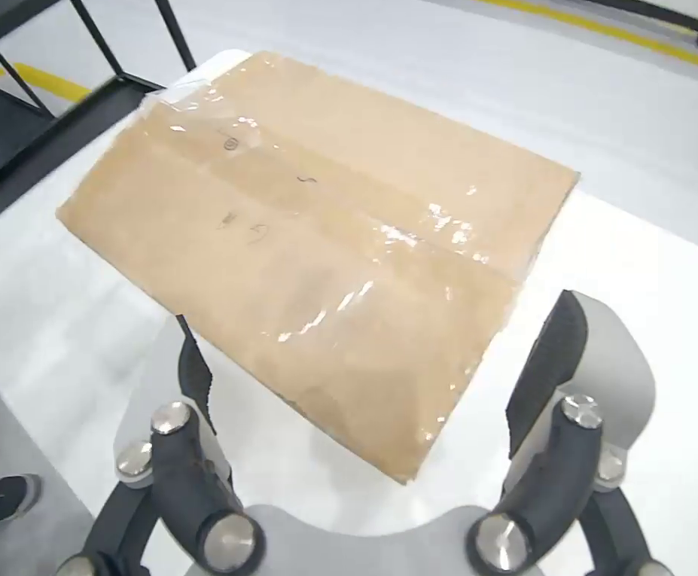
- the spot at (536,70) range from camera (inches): 60.1
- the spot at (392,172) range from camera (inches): 10.2
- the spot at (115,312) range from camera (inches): 16.8
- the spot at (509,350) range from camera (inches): 14.2
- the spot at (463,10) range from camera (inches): 71.0
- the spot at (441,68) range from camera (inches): 62.1
